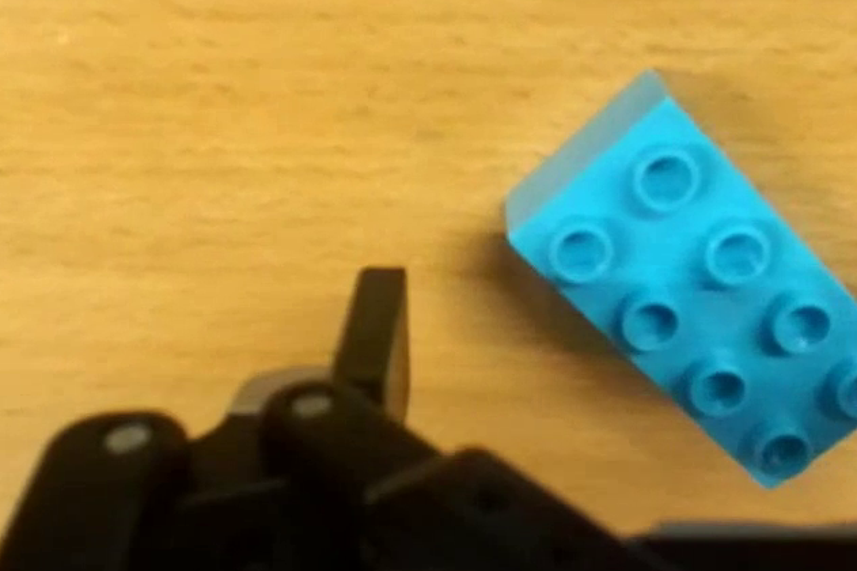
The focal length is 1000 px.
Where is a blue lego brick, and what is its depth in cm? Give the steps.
Pixel: (640, 222)
Edge pixels: (632, 359), (786, 223)
Apparent size = sqrt((786 - 632)^2 + (359 - 223)^2) = 205 px
Actual size ≈ 3.6 cm
Depth = focal length * actual size / apparent size = 1000 * 3.6 / 205 = 17.6 cm
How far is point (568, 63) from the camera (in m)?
0.189
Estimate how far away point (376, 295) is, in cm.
14.4
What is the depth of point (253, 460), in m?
0.113
